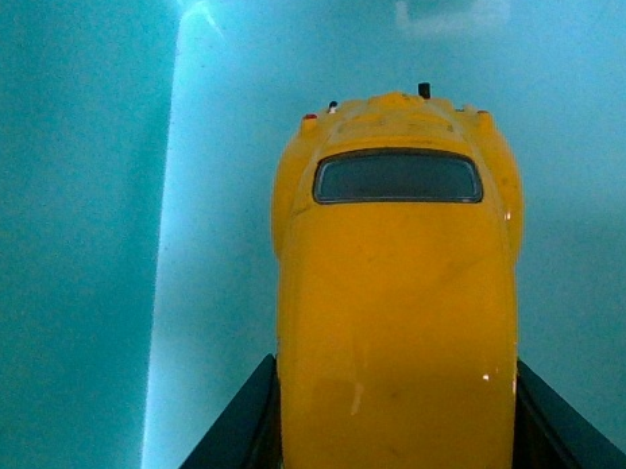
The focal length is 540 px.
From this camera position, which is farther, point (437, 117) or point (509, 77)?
point (509, 77)

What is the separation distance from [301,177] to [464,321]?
0.035m

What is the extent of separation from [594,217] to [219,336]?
0.107m

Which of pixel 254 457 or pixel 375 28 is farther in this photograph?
pixel 375 28

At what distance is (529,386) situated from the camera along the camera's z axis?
0.082 m

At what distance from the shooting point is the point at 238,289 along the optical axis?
15.4 centimetres

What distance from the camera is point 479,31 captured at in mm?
155

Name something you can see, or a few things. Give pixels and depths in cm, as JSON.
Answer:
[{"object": "yellow beetle toy", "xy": [397, 321], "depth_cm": 7.6}]

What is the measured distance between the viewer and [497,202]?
0.274 feet

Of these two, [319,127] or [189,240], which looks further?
[189,240]

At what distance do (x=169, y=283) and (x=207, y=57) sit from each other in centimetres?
7.1

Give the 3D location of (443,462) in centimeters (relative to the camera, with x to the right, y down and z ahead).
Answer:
(1.8, 3.2, 7.3)

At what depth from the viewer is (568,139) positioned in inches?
5.71

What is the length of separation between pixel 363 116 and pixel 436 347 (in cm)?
4.2

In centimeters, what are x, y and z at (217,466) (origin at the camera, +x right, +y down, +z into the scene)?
(-1.2, 3.0, 6.8)

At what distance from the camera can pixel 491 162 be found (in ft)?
0.301

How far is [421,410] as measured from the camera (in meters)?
0.074

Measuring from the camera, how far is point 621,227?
5.44 inches
